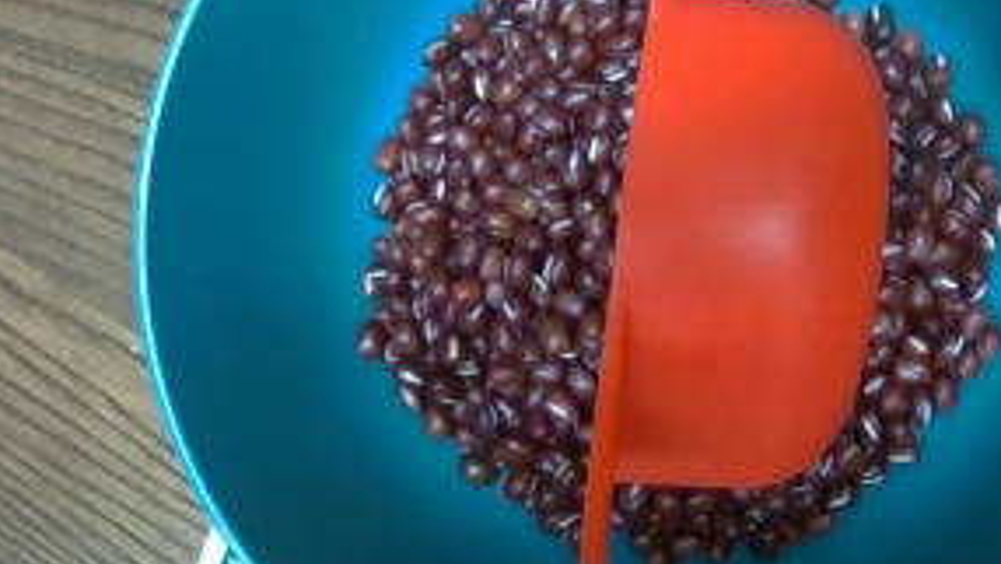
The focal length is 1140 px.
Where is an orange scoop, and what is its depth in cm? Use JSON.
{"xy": [754, 197], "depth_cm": 11.8}
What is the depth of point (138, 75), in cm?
29.5
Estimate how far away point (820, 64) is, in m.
0.126
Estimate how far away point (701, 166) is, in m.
0.118
